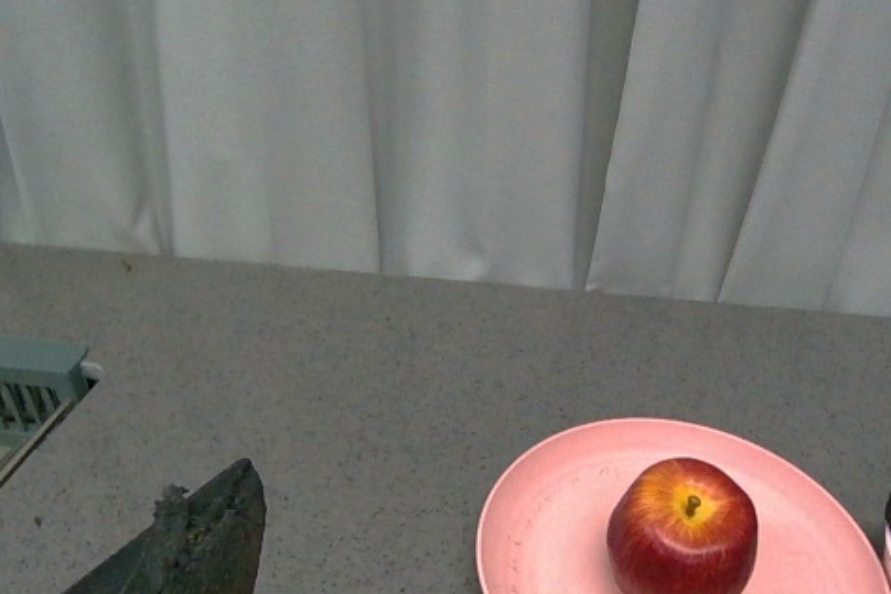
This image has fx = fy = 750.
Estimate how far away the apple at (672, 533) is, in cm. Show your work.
Physical size ~ 7.6 cm
Edges: (620, 499), (747, 583)
Size in the image = sqrt((747 - 620)**2 + (583 - 499)**2) = 152 px
Distance from the camera = focal length * physical size / size in the image = 750 * 7.6 / 152 = 37.5 cm
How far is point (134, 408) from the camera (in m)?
0.555
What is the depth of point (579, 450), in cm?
50.0
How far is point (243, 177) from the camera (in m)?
0.703
